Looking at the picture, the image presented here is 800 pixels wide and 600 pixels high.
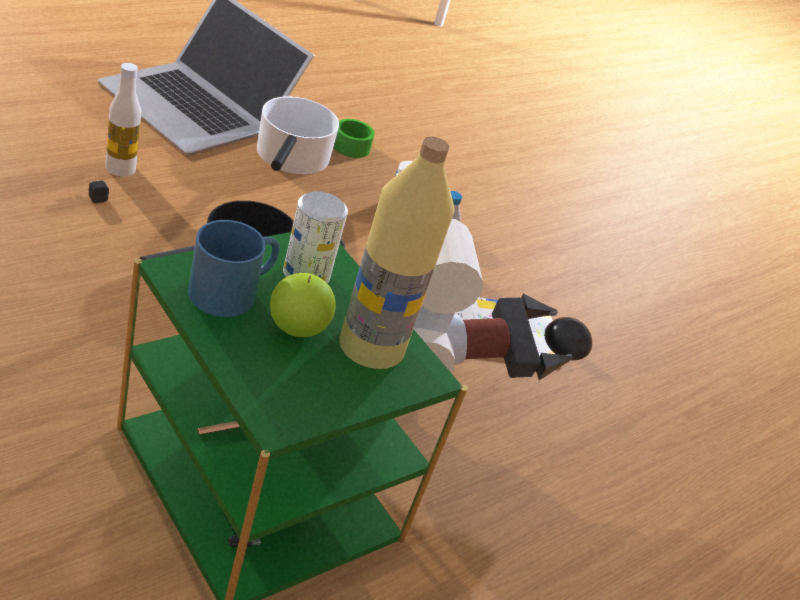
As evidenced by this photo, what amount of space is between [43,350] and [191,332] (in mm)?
479

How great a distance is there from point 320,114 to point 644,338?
2.860 ft

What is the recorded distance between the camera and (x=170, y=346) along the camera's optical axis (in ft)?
4.629

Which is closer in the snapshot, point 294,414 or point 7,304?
point 294,414

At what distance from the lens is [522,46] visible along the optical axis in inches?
117.91

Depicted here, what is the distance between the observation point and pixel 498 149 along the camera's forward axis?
2.463 m

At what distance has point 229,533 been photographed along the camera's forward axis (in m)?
1.383

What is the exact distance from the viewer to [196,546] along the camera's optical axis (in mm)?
1354

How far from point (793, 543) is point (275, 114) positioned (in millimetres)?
1376

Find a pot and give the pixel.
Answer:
(299, 124)

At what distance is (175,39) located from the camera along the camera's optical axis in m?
2.476

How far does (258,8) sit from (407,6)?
507 millimetres

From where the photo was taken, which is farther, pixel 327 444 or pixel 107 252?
pixel 107 252

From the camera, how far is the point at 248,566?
1350 millimetres

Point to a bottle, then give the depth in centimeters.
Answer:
(399, 260), 114.2 centimeters

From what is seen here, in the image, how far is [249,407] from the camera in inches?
45.14

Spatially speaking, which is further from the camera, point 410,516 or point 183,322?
point 410,516

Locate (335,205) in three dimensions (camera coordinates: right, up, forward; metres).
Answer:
(-0.085, 0.124, 1.288)

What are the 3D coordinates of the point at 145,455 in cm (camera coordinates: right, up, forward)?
(-37.6, -23.0, 145.0)
